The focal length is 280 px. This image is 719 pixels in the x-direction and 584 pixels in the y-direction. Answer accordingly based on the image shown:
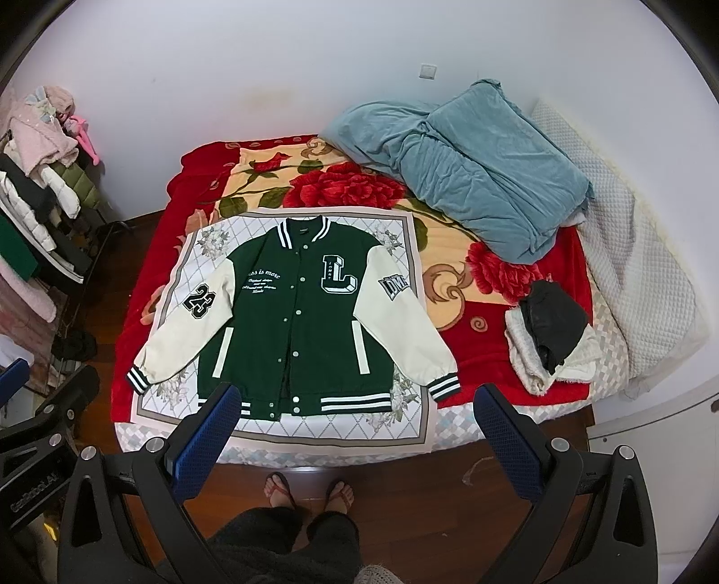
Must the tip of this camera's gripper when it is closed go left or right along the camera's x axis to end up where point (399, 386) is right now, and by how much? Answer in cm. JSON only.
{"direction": "right", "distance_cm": 9.7}

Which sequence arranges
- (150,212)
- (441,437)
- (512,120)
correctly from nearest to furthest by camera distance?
(441,437)
(512,120)
(150,212)

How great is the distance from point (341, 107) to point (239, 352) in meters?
1.391

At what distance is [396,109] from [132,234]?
6.547 ft

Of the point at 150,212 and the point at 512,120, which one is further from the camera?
the point at 150,212

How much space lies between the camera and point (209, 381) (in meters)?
0.686

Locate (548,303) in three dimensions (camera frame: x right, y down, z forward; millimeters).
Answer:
(633, 13, 792)

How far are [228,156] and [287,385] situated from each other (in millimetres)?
1300

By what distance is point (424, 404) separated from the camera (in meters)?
0.713

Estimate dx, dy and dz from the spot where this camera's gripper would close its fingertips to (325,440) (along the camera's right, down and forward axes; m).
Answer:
(-0.105, 0.341, 0.537)

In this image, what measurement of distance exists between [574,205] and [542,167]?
231mm

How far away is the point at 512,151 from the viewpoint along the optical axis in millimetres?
981

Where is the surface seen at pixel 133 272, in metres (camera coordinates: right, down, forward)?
(-1.522, -0.182, 1.343)

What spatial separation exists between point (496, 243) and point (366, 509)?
4.112ft

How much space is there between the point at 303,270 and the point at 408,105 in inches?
37.96

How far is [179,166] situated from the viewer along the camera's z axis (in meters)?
1.340

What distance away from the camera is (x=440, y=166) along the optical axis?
105.0 cm

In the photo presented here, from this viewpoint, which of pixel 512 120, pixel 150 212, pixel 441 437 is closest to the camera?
pixel 441 437

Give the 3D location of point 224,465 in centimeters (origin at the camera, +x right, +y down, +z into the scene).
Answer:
(-61.7, 73.8, 95.0)

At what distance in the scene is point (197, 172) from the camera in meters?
1.178

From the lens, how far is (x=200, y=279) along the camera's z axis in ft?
2.879

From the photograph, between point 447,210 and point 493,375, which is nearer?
point 493,375

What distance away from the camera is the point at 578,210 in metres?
1.072

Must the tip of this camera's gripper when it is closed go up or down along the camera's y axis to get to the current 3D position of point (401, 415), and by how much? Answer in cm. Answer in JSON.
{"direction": "down", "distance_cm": 27.9}

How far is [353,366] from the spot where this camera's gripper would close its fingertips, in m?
0.647

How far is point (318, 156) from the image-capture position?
129.6 cm

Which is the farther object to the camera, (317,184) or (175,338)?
(317,184)
